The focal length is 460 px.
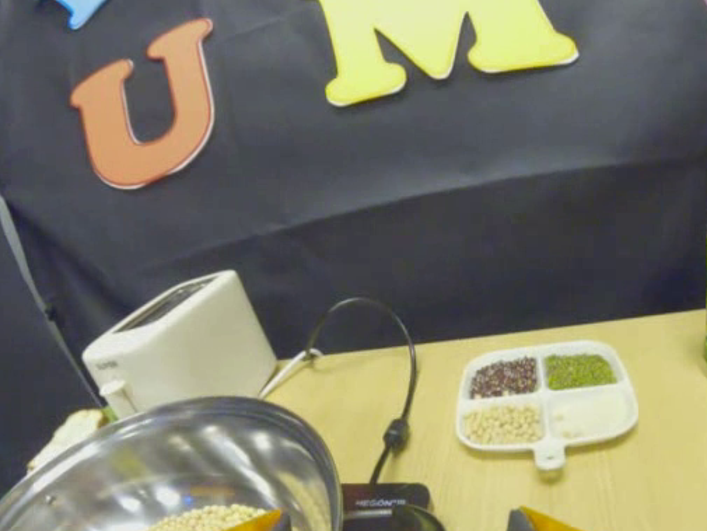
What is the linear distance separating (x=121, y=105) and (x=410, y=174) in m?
0.504

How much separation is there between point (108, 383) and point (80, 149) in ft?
1.662

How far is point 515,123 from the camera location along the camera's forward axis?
553 mm

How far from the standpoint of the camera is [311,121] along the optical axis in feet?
2.059

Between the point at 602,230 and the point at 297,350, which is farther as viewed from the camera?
the point at 297,350

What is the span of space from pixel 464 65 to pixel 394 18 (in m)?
0.132

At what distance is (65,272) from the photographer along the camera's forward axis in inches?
27.39

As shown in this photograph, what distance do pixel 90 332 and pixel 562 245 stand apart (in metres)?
0.793

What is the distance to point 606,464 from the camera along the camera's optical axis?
0.857ft

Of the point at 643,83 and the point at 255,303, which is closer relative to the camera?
the point at 643,83

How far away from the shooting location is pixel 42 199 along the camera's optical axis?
0.672 m

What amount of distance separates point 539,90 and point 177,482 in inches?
25.05

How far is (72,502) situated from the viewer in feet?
0.811

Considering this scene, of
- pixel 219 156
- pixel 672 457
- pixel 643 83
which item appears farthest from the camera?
pixel 219 156

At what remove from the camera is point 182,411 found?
29.4 cm

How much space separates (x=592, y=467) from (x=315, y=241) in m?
0.505

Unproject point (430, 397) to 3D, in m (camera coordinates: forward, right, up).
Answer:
(0.419, 0.075, -0.145)

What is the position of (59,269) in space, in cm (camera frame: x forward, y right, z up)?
(69.4, -53.1, 2.0)

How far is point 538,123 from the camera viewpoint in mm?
543

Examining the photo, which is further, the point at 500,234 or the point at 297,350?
the point at 297,350

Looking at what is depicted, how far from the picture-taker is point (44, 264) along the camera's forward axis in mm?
694

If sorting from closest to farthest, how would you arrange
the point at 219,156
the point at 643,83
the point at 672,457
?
the point at 672,457 < the point at 643,83 < the point at 219,156

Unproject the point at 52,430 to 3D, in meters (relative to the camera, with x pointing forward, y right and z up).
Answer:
(0.715, -0.631, -0.338)
